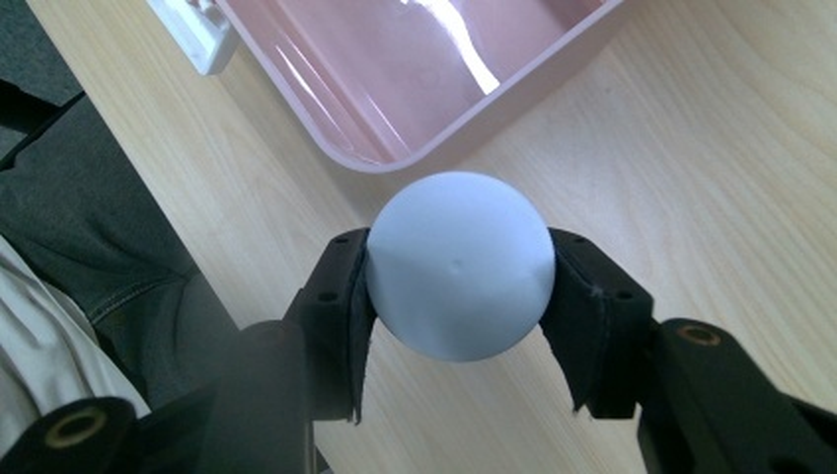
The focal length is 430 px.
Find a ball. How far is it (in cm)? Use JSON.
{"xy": [460, 251], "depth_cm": 8.8}
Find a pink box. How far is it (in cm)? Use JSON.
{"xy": [405, 76], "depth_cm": 26.5}
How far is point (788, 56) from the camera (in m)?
0.238
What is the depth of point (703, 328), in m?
0.068
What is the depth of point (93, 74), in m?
0.295
